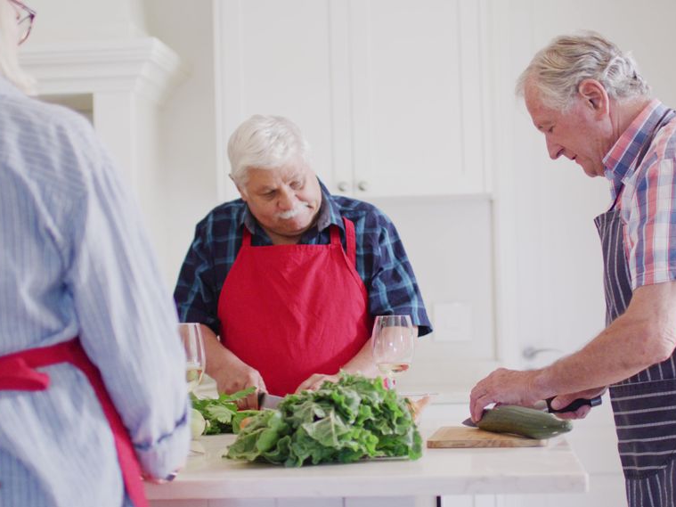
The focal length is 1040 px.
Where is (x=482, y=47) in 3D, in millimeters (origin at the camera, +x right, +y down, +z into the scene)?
(484, -691, 3478)

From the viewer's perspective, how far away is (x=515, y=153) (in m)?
3.74

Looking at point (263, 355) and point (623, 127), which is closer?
point (623, 127)

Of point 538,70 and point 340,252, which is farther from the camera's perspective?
point 340,252

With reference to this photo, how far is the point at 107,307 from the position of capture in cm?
120

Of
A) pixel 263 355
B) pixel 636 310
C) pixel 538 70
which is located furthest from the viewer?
pixel 263 355

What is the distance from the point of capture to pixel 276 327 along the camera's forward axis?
2.54 meters

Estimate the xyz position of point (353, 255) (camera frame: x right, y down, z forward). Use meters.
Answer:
(0.04, 0.00, 2.58)

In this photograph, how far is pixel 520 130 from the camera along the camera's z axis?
373cm

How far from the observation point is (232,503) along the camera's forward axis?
1553mm

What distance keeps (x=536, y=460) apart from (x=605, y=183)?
230cm

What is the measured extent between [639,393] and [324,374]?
2.83ft

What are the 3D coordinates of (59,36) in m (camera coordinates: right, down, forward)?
(-0.96, -0.75, 3.60)

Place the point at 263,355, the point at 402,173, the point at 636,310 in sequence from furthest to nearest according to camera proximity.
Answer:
1. the point at 402,173
2. the point at 263,355
3. the point at 636,310

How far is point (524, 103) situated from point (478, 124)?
4.66 ft

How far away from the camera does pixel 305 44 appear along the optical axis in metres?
3.57

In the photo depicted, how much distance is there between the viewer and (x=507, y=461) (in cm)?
154

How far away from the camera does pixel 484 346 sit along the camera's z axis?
373cm

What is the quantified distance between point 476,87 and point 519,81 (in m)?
1.53

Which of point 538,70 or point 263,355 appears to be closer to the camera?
point 538,70

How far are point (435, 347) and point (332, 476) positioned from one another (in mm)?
2317

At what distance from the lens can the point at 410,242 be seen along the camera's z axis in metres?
3.75

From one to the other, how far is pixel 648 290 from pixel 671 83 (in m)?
2.30
